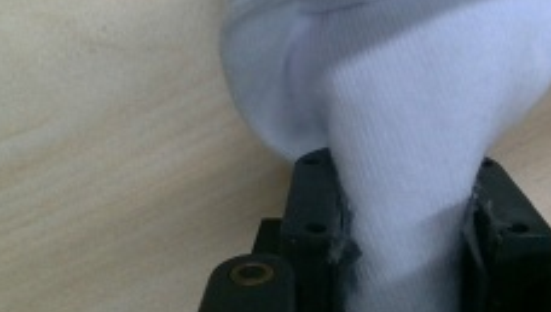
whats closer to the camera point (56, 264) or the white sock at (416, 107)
The white sock at (416, 107), by the look of it.
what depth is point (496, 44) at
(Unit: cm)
Point (496, 44) sits about 8.6 centimeters away.
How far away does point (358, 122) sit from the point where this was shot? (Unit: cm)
Its depth is about 8.6 centimeters.
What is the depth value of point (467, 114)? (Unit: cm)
The depth is 8.6 centimeters.
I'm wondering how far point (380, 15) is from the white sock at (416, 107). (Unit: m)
It comes to 0.017 meters.
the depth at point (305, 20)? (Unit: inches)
Maybe 3.7 inches.
